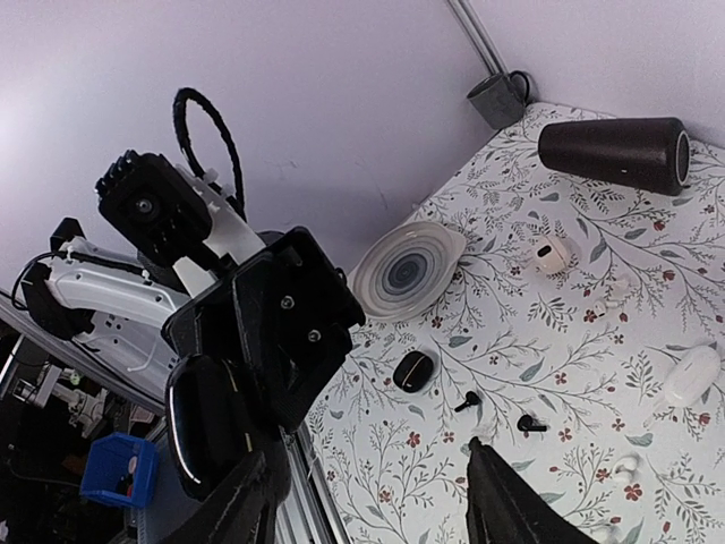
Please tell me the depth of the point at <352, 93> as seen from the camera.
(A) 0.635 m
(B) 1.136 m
A
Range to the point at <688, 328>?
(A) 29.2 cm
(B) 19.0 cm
A
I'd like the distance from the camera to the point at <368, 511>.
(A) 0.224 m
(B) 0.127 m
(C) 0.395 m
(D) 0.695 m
C
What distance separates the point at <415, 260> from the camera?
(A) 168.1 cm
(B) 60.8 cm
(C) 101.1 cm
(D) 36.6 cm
B
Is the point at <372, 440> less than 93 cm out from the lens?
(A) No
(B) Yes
B
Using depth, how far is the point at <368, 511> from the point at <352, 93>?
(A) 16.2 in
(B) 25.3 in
B
